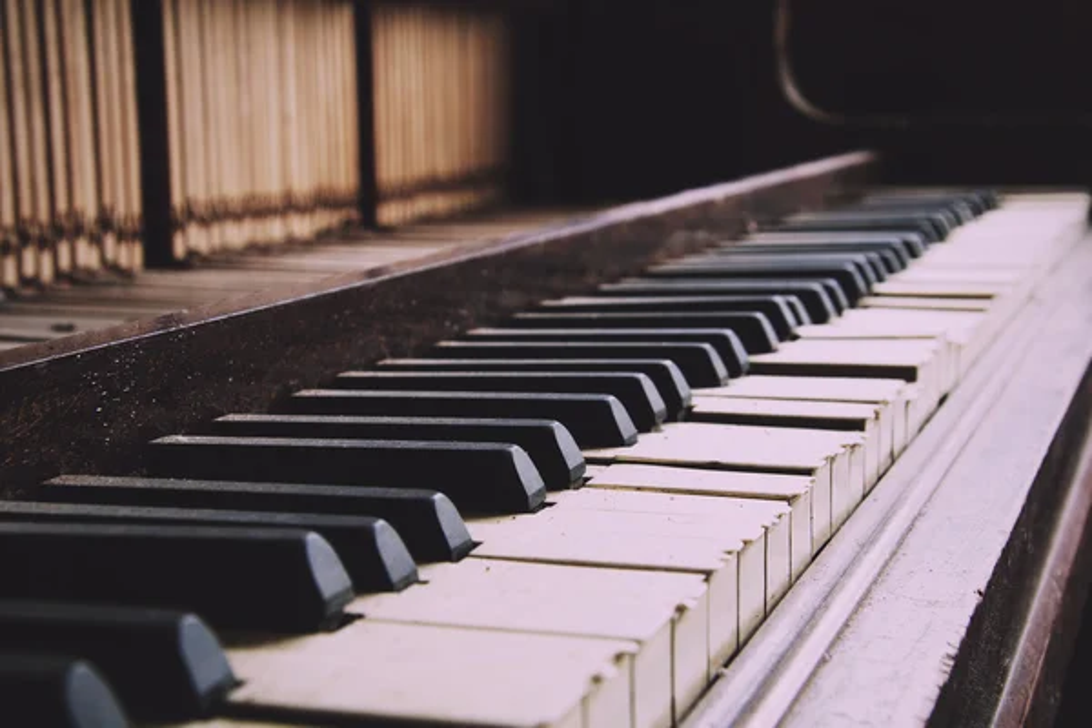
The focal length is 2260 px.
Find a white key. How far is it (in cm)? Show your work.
Position in the image: (647, 552)
Edges: (472, 519), (763, 581)
Size in pixels = sqrt((763 - 472)^2 + (581 - 519)^2) = 298 px
True size ≈ 5.6 cm
Depth = focal length * true size / size in pixels = 2260 * 5.6 / 298 = 42.5 cm
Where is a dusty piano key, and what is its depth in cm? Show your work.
Position in the image: (348, 501)
Edges: (46, 483), (465, 526)
Size in pixels = sqrt((465 - 46)^2 + (526 - 483)^2) = 421 px
True size ≈ 8.0 cm
Depth = focal length * true size / size in pixels = 2260 * 8.0 / 421 = 42.9 cm
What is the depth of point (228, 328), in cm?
52.5
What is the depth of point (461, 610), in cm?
39.0
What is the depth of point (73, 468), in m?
0.459
